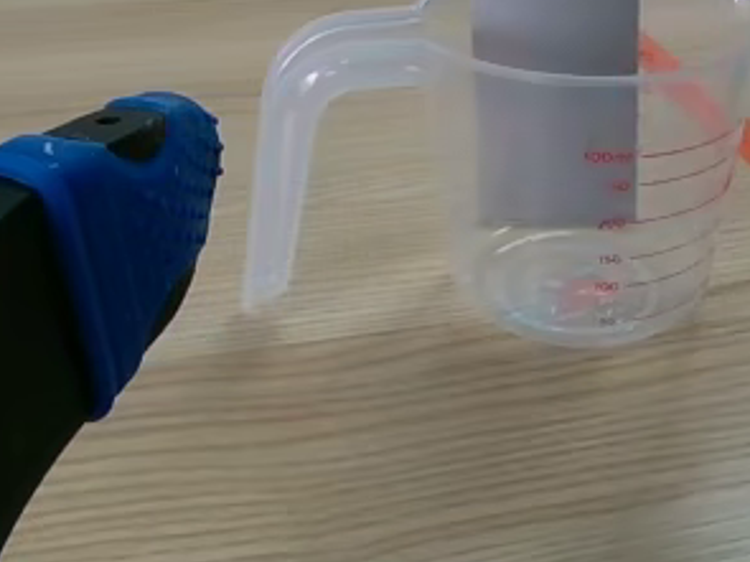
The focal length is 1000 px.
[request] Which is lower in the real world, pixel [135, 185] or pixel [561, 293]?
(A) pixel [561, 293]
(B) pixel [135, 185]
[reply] A
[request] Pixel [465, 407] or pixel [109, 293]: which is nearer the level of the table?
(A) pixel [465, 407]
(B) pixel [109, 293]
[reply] A
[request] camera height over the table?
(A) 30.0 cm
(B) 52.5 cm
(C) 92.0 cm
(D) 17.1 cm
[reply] D
